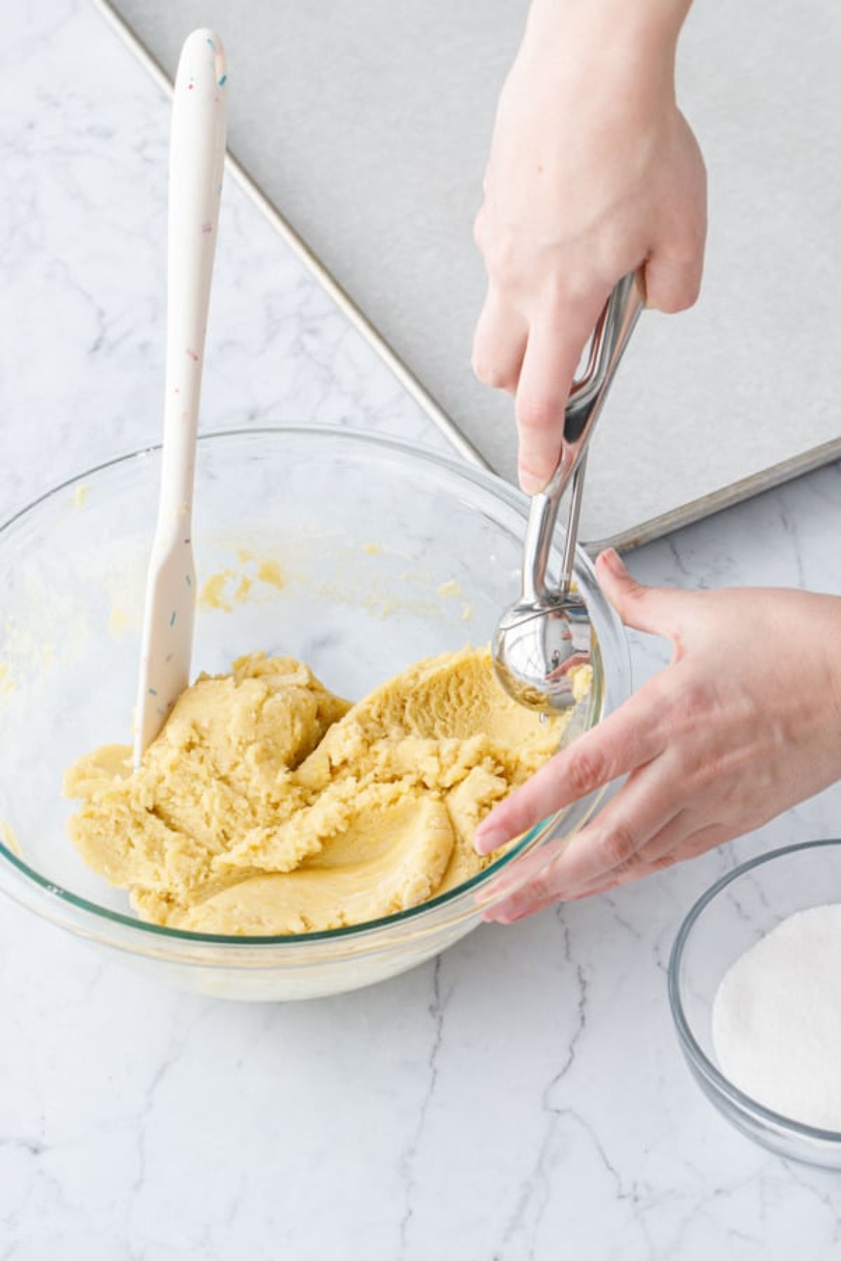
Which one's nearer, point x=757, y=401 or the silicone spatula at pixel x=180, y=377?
the silicone spatula at pixel x=180, y=377
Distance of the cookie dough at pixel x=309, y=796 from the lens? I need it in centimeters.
about 73.3 cm
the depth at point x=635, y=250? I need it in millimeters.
about 649 mm
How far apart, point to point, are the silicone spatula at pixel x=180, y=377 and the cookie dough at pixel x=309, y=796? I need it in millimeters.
about 145 mm
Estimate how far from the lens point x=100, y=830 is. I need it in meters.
about 0.721 m
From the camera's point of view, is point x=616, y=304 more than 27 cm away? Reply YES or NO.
YES
